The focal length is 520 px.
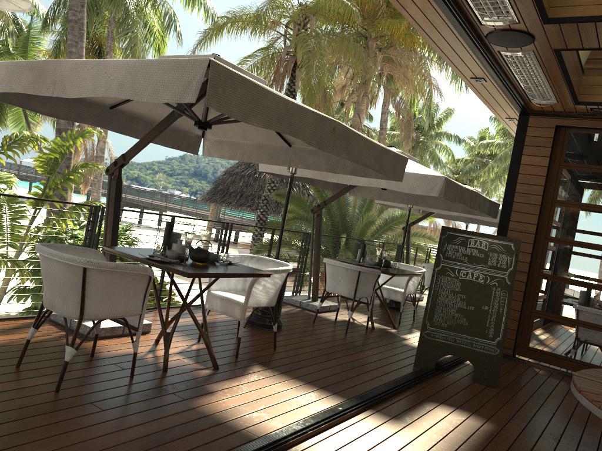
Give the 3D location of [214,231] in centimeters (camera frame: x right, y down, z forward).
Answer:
(-900, 169, 5449)

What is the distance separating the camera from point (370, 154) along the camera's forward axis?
3743mm

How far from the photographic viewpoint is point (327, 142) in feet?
10.7

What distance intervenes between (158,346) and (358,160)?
7.13ft

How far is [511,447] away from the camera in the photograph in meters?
3.41

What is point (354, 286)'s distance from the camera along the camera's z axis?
234 inches

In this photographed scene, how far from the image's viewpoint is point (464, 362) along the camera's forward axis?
5.60 metres

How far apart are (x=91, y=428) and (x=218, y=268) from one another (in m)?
1.46

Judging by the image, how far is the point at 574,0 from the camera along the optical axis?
3756 mm

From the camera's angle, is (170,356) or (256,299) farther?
(256,299)

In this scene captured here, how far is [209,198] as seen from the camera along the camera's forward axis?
23.6 m

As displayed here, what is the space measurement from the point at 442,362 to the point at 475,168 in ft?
182

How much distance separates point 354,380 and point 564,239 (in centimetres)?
348

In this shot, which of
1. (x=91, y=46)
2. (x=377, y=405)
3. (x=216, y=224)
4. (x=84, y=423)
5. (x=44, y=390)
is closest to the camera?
(x=84, y=423)

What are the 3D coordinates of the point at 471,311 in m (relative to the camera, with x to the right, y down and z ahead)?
(1.64, 0.93, 5.03)

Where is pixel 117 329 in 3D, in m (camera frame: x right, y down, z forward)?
(-1.48, 0.92, 4.20)

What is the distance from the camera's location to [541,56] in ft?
14.9

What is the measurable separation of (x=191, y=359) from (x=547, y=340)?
436 centimetres

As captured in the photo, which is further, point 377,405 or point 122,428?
point 377,405

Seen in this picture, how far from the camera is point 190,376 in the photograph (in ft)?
11.9

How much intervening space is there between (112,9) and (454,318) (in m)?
20.1

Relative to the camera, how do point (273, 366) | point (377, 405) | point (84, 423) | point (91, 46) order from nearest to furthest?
1. point (84, 423)
2. point (377, 405)
3. point (273, 366)
4. point (91, 46)

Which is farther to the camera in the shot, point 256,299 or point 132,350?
point 256,299
